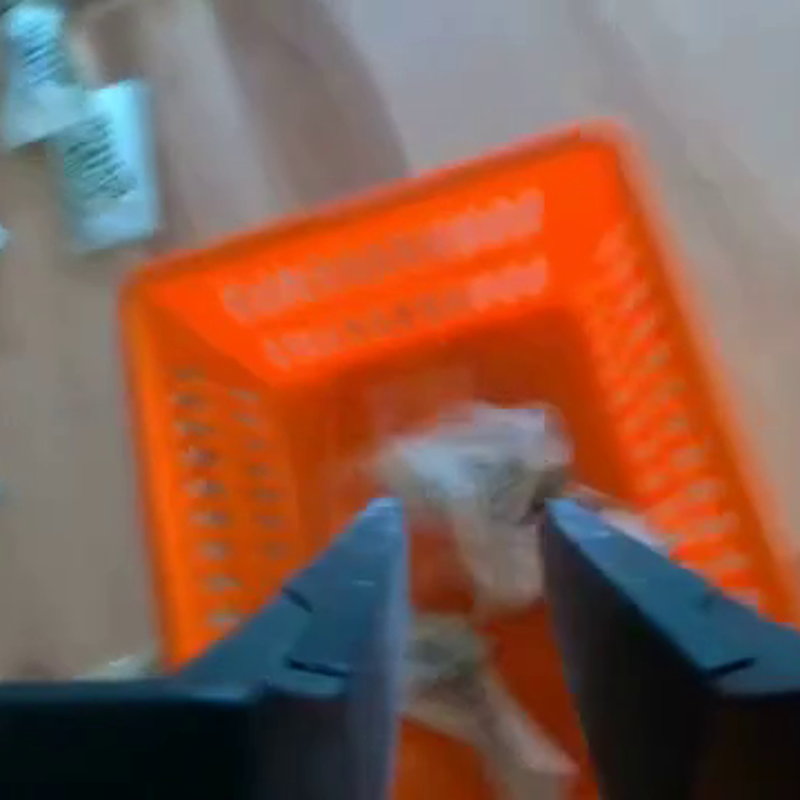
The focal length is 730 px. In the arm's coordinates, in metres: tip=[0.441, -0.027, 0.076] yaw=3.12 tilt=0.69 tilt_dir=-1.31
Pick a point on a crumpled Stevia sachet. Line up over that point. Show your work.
Crumpled Stevia sachet: pixel (474, 476)
Spot straight below the gripper: (522, 566)
Gap right in the image ≈ -0.009 m
Gap up in the image ≈ 0.019 m
Image right, in the arm's axes = (cos(yaw), sin(yaw)) = (cos(3.12), sin(3.12)) = (-1.000, 0.022)
Image up, in the arm's axes = (-sin(yaw), cos(yaw)) = (-0.022, -1.000)
Move = gap right × image right + gap up × image up = -0.009 × (-1.000, 0.022) + 0.019 × (-0.022, -1.000) = (0.009, -0.019) m
Target = tip + move = (0.441, -0.027) + (0.009, -0.019) = (0.450, -0.046) m
Length of the move = √(0.009² + (-0.019)²) = 0.021 m
Lined up before moving (within 0.02 m)? 0.021 ≥ 0.02, so no
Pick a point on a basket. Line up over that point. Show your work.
Basket: pixel (361, 250)
Spot straight below the gripper: (522, 566)
Gap right in the image ≈ -0.030 m
Gap up in the image ≈ 0.067 m
Image right, in the arm's axes = (cos(yaw), sin(yaw)) = (cos(3.12), sin(3.12)) = (-1.000, 0.022)
Image up, in the arm's axes = (-sin(yaw), cos(yaw)) = (-0.022, -1.000)
Move = gap right × image right + gap up × image up = -0.030 × (-1.000, 0.022) + 0.067 × (-0.022, -1.000) = (0.029, -0.068) m
Target = tip + move = (0.441, -0.027) + (0.029, -0.068) = (0.470, -0.095) m
Length of the move = √(0.029² + (-0.068)²) = 0.074 m
Lined up before moving (within 0.02 m)? 0.074 ≥ 0.02, so no
